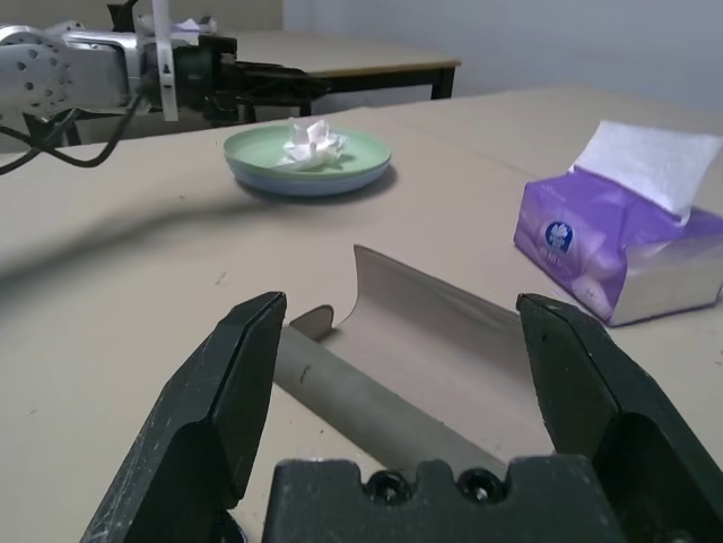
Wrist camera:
(1) How far does the camera sit from the spot at 290,379?
Solution: Approximately 9.6 inches
(2) Please tell me the depth of the spot at 514,351 as seen from the camera.
Solution: Approximately 9.5 inches
(3) distance from the spot at 302,465 to the spot at 42,239?
Solution: Approximately 16.8 inches
(4) The spot at 42,239: how much farther than the spot at 107,441?
Solution: Approximately 6.7 inches
(5) Which sits further from the lens, the spot at 476,346 or the spot at 302,465?
Solution: The spot at 476,346
(6) What's the spatial distance between the spot at 205,519 and the spot at 107,441?
Solution: Approximately 6.9 inches
(7) The spot at 205,519 is how far from the camera?
Solution: Approximately 3.2 inches
